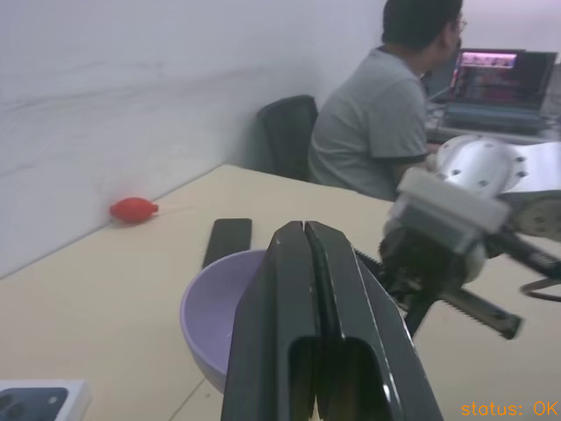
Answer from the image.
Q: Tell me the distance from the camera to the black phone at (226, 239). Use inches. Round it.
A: 23 inches.
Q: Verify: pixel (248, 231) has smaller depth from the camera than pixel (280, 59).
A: Yes.
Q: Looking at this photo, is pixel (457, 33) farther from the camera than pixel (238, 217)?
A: Yes.
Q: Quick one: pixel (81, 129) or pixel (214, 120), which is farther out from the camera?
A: Pixel (214, 120).
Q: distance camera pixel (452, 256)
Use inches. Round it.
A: 7 inches.
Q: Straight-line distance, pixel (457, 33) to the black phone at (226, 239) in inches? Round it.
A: 37 inches.
